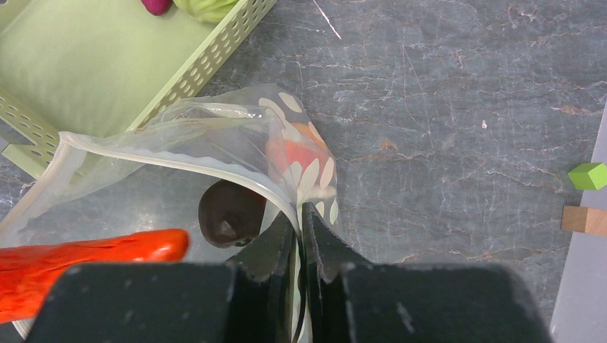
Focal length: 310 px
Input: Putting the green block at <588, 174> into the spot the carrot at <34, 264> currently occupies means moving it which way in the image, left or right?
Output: left
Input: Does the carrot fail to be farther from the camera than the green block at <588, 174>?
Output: yes
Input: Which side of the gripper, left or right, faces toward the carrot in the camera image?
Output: left
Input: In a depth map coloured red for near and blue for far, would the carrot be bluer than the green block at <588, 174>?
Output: no
